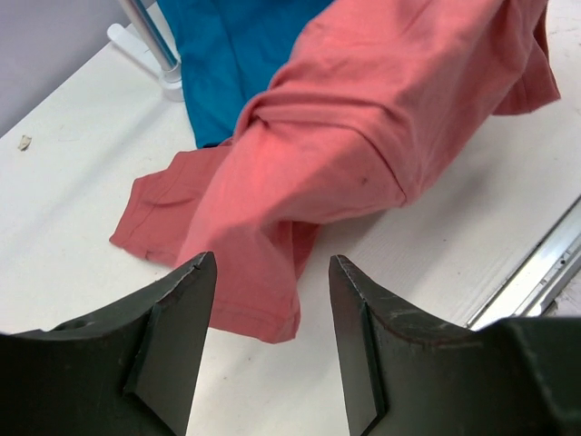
ok so point (323,126) and point (146,256), which one is further away from the camera in this shot
point (146,256)
Estimate how far from the lens point (499,27) is. Roughly is fine.
approximately 20 cm
Is the separation between point (24,57) and the camera under 29 cm? (yes/no)
no
